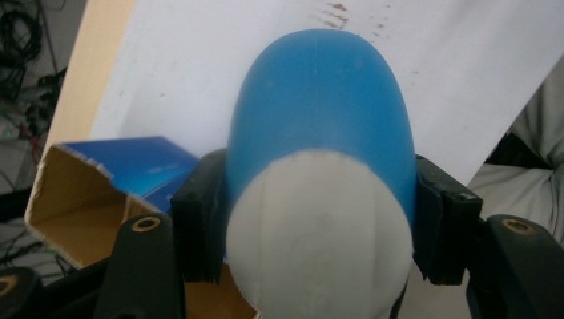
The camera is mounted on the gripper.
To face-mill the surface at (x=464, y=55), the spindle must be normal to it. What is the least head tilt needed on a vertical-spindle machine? About 0 degrees.
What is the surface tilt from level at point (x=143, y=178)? About 88 degrees.
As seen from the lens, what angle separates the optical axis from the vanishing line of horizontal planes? About 75 degrees.
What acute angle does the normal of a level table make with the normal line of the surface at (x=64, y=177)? About 86 degrees.
